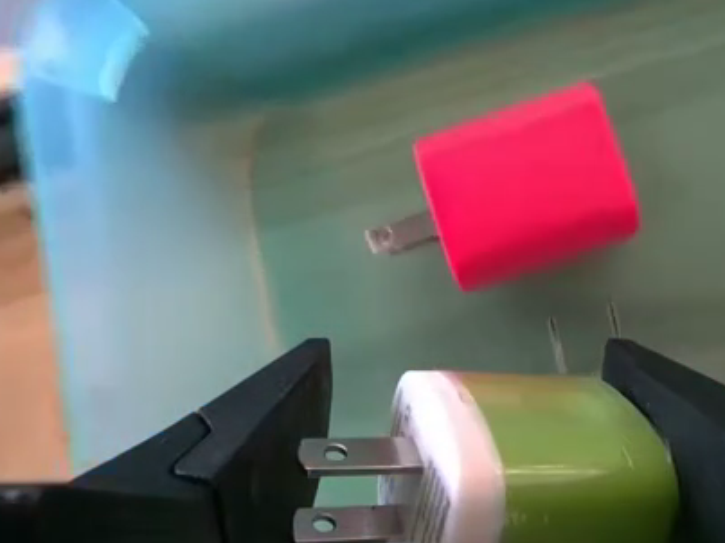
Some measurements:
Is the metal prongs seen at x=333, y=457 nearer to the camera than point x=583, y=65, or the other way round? The metal prongs seen at x=333, y=457
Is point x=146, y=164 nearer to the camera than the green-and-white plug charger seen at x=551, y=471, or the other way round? The green-and-white plug charger seen at x=551, y=471
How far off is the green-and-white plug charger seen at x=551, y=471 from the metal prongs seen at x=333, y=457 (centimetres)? About 3.0 cm
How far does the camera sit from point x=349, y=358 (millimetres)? About 163 mm
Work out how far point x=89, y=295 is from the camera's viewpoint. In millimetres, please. About 119 mm
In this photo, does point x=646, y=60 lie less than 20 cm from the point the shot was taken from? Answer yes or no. Yes
